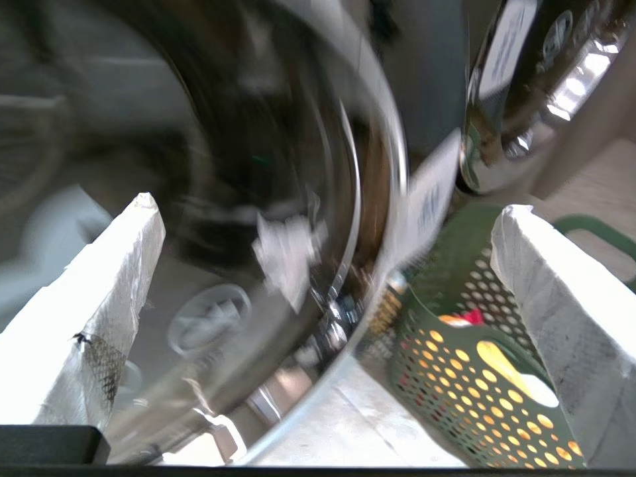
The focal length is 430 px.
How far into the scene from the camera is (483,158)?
24.05 inches

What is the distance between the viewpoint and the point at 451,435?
0.648m

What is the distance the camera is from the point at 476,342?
0.492 metres

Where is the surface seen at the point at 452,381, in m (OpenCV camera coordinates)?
(0.173, 0.185, 0.565)

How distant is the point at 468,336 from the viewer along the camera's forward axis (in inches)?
19.54

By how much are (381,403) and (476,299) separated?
0.247 metres

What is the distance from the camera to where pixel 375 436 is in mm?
711

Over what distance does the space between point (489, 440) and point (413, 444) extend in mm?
160

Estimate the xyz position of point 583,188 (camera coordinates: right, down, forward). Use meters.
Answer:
(0.723, -0.137, 1.219)

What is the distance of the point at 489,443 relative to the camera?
1.929ft

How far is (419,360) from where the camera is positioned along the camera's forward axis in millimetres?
586

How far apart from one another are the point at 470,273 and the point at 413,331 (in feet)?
0.824

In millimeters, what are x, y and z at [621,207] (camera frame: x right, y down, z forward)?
(778, -81, 1154)

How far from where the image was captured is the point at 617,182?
124.5cm

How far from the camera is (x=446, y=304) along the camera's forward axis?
82.2 centimetres
